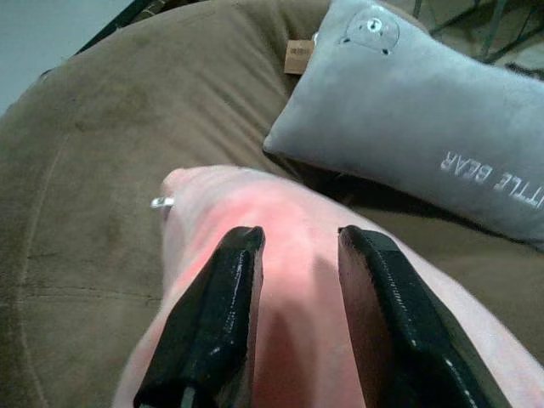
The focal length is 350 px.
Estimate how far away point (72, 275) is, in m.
0.267
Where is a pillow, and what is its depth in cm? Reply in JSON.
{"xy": [389, 108], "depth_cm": 41.8}
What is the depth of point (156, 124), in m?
0.382
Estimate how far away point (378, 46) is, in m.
0.426
